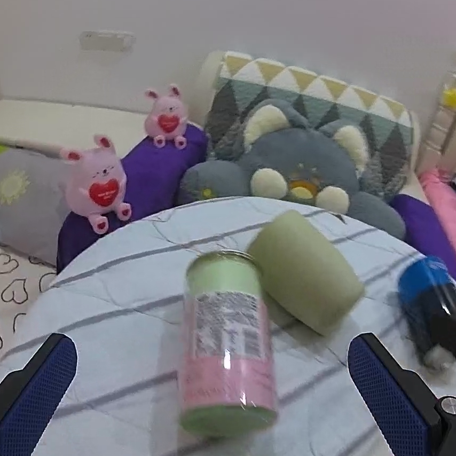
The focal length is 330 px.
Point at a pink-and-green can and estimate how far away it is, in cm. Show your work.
Location: (226, 343)
Edges: (183, 344), (271, 344)
Size in pixels = 271 - 183 = 88 px
Actual size ≈ 5.8 cm
Depth = focal length * actual size / size in pixels = 330 * 5.8 / 88 = 21.8 cm
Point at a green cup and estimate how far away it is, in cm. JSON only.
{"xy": [302, 277], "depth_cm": 27.2}
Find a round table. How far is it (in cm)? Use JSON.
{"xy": [121, 316], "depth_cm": 27.1}
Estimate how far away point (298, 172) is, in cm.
84.4
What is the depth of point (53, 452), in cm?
17.2
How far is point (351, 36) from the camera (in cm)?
87.1
